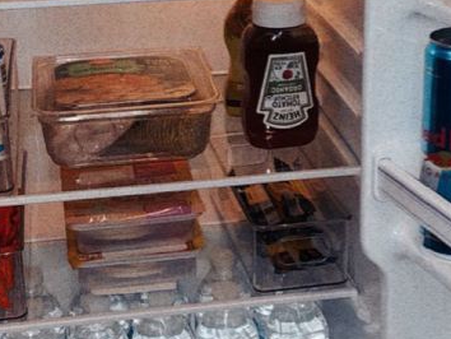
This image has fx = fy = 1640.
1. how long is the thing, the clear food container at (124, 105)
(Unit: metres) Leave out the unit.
0.17
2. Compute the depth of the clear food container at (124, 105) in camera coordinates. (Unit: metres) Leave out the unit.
1.50
